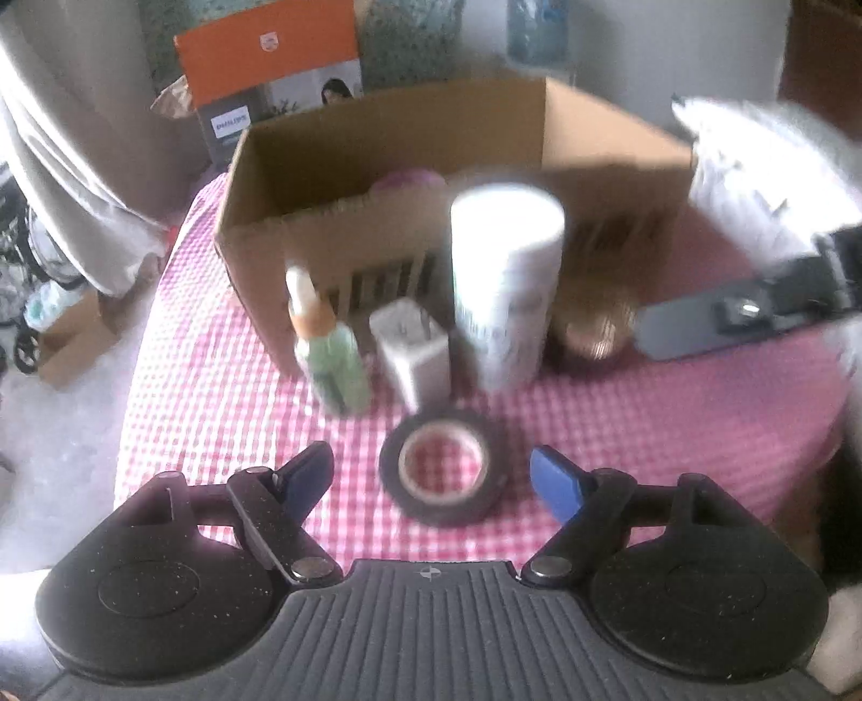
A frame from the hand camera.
**Question:** In the camera's frame, with x right, y down, z forward, what is the (x, y, z) position of the tape roll in centimeters?
**Answer:** 1.3, 6.8, 17.5

